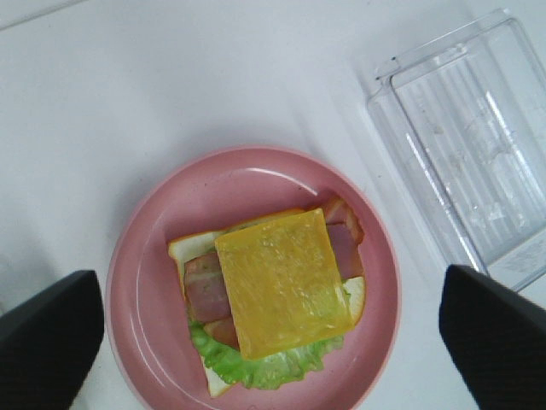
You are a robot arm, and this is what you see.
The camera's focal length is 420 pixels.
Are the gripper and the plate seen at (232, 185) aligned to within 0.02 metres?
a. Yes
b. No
b. No
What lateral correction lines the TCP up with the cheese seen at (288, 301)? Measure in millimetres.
Right: 14 millimetres.
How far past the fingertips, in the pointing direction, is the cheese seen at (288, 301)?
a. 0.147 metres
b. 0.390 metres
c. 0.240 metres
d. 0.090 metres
a. 0.147 metres
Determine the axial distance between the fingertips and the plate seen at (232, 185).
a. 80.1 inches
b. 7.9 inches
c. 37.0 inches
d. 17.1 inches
b. 7.9 inches
